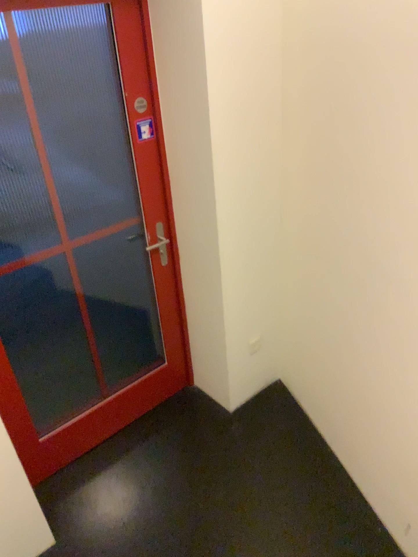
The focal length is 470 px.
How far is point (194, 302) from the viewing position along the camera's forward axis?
94.3 inches

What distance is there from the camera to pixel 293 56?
1.78 meters

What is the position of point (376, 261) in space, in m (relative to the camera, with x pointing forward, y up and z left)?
(1.57, 0.04, -0.57)

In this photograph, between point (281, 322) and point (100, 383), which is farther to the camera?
point (100, 383)

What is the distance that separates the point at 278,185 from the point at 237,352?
0.87 meters

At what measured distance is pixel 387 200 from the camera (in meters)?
1.44

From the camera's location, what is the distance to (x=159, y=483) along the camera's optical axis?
7.24 ft

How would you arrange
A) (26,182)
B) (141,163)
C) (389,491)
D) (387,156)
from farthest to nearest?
1. (26,182)
2. (141,163)
3. (389,491)
4. (387,156)

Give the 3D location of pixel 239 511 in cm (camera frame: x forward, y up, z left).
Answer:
(206, -105, -14)

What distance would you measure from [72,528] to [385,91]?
6.88 ft

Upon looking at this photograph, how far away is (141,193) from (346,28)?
105 cm

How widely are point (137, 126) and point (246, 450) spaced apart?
163 centimetres

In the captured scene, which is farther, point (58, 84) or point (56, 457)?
point (58, 84)

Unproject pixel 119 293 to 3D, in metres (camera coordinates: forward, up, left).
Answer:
(3.55, -0.16, 0.67)

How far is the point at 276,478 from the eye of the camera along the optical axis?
7.17 feet

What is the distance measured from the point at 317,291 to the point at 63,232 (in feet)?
3.74

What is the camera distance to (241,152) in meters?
1.92

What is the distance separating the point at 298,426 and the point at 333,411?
0.34 m

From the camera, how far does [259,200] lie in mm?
2076

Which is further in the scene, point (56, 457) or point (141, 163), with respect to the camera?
point (56, 457)

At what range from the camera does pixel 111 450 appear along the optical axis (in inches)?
94.5

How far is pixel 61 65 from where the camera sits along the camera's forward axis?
2611mm

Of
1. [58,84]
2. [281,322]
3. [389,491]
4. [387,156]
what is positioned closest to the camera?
[387,156]
